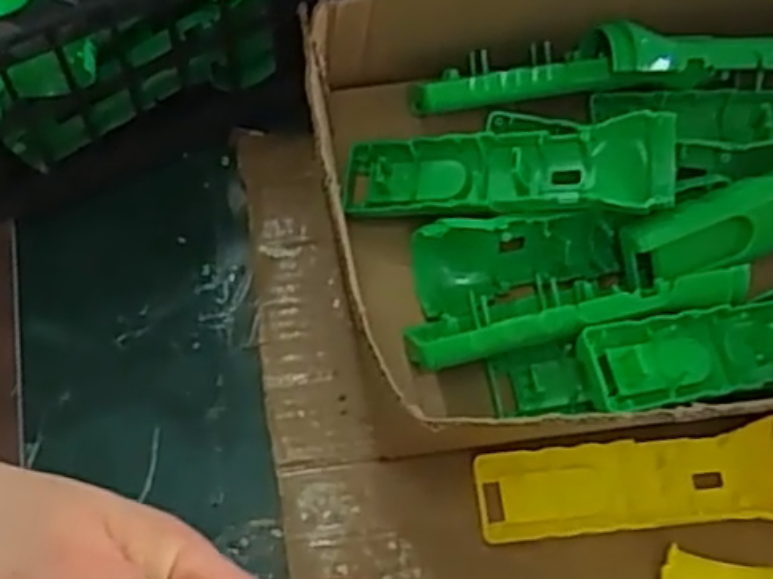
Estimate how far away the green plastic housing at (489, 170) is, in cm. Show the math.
Edges: (345, 168), (677, 162)
Actual size ≈ 17.2 cm
Size in the image = √((677 − 345)² + (168 − 162)²) = 332 px
Focal length ≈ 960 px
Depth = focal length × actual size ÷ size in the image = 960 × 17.2 ÷ 332 = 49.7 cm
